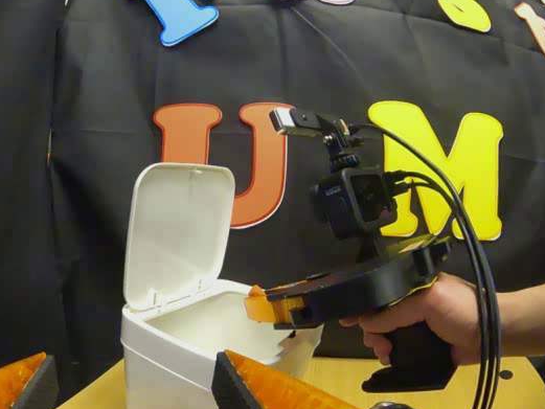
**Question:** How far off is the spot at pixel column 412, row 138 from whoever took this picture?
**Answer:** 25.5 in.

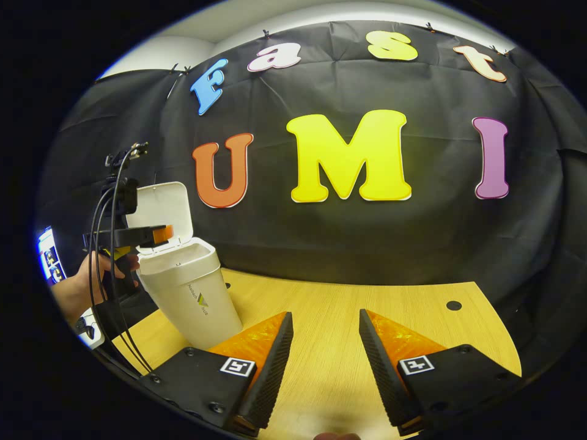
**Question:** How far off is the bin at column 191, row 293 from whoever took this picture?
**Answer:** 14.1 in.

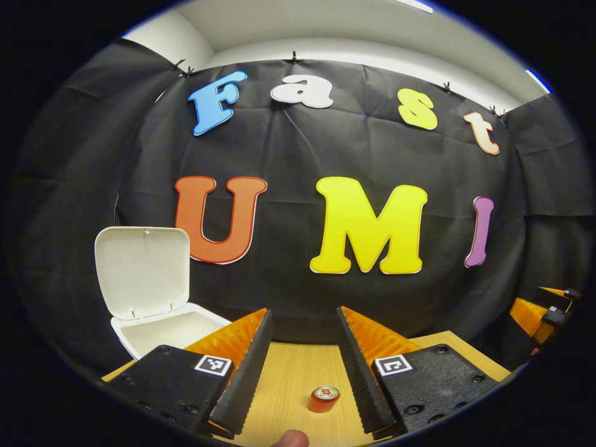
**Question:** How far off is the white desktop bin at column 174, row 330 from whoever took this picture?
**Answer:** 11.2 in.

